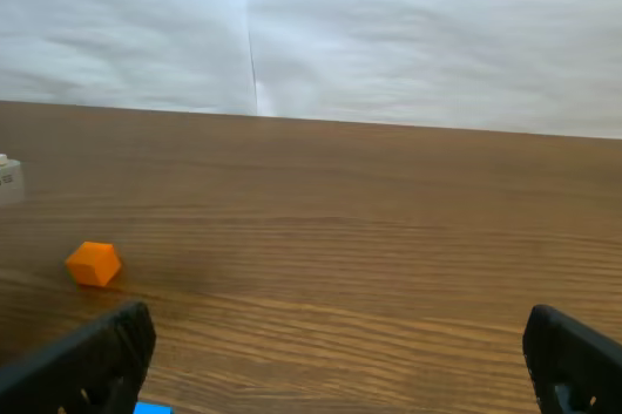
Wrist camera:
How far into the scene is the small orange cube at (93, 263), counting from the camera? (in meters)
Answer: 0.318 meters
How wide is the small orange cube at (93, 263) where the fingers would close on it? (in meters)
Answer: 0.041 meters
